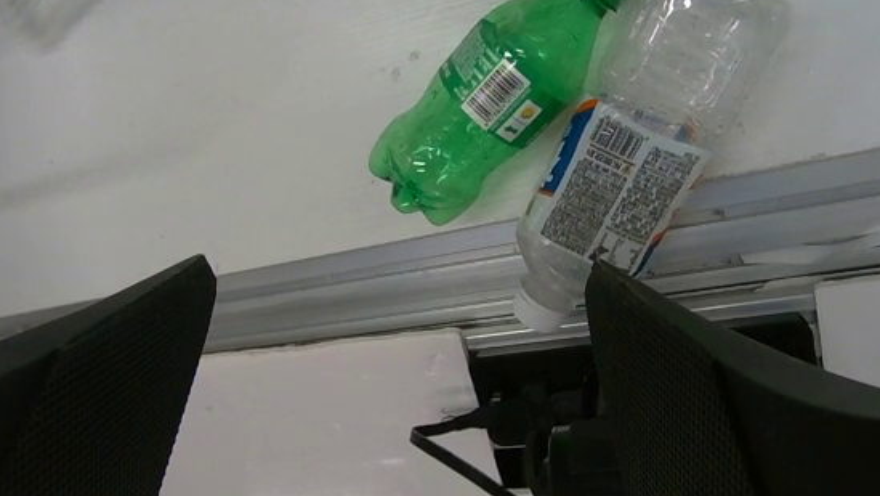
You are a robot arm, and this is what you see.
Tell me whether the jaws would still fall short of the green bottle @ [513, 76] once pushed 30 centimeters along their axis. Nope.
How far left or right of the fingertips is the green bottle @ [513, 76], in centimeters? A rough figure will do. Right 5 centimeters.
